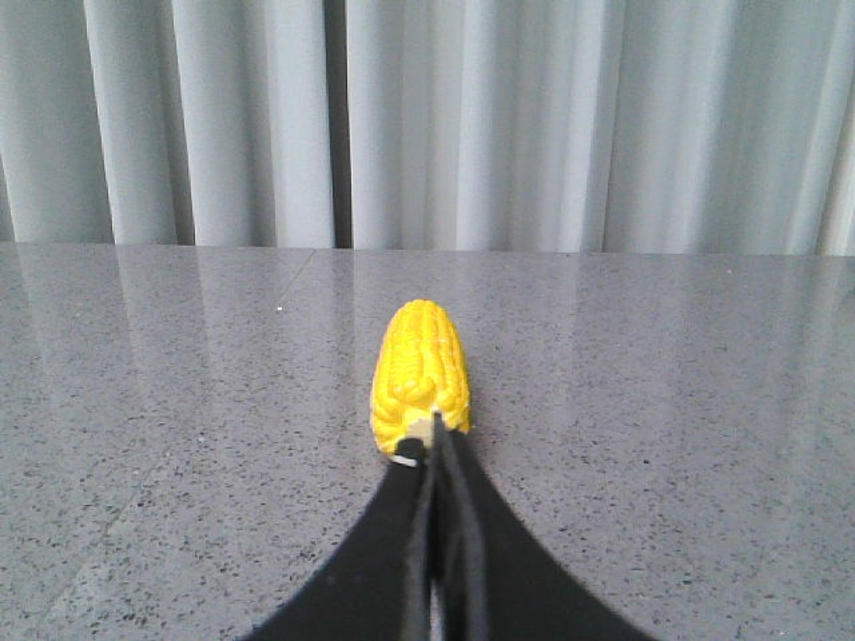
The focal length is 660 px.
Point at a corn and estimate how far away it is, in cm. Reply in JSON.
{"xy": [420, 377], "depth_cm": 29.7}
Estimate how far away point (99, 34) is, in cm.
65.3
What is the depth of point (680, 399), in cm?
38.2
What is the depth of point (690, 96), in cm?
65.8
